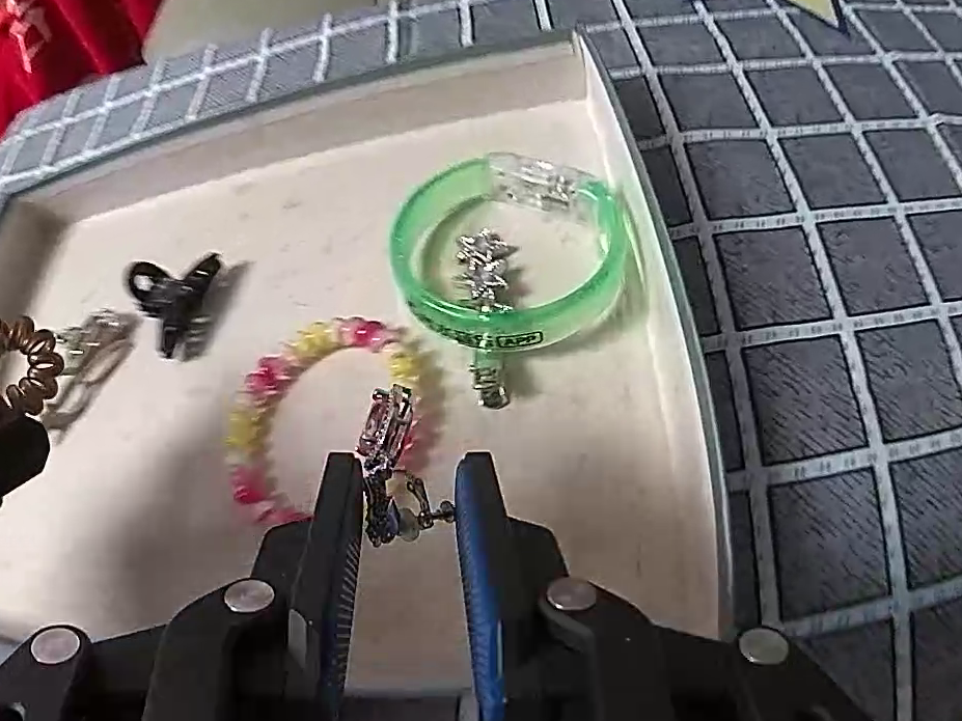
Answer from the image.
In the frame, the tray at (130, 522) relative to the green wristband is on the left.
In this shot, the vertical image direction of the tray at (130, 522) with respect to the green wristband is down.
